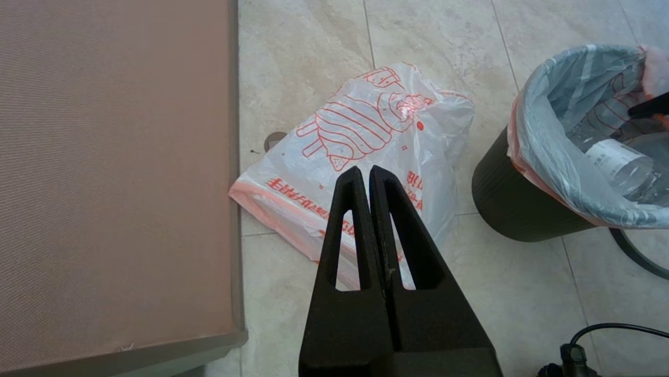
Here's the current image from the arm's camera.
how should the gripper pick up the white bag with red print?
Pinch a loose fold of the plastic and lift slowly so it doesn't slip or tear.
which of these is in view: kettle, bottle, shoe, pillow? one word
Bottle
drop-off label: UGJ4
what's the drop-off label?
The drop-off label is UGJ4.
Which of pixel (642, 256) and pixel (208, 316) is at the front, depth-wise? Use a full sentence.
Of pixel (642, 256) and pixel (208, 316), the lower depth value goes to pixel (208, 316).
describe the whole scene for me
The camera looks down past a black two-finger gripper at a light tiled floor with a white plastic bag printed in red on it. A dark, lined bin holding a clear plastic bottle is on the right, with black cables near it. A large flat brownish surface fills the left side.
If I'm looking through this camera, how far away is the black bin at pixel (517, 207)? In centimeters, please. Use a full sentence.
The camera's distance to the black bin at pixel (517, 207) comes out to 61.3 centimeters.
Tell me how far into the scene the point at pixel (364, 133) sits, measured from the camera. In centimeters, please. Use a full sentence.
The camera's distance to the point at pixel (364, 133) comes out to 68.0 centimeters.
